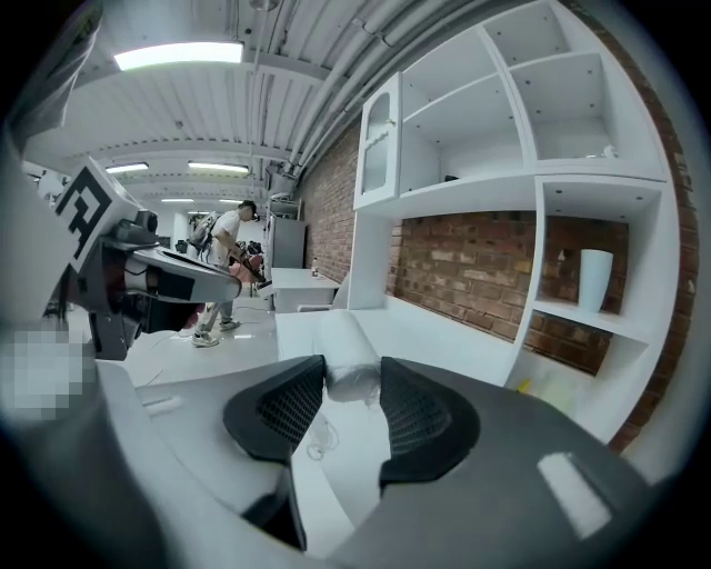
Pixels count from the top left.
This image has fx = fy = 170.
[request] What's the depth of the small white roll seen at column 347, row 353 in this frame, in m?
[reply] 0.101
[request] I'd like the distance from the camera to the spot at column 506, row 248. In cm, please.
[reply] 48.3
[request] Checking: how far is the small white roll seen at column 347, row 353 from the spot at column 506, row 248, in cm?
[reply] 68.9
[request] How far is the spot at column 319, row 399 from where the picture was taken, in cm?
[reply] 9.1
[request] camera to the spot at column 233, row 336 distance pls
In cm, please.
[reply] 169.0
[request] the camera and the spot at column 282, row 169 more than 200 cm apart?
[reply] yep
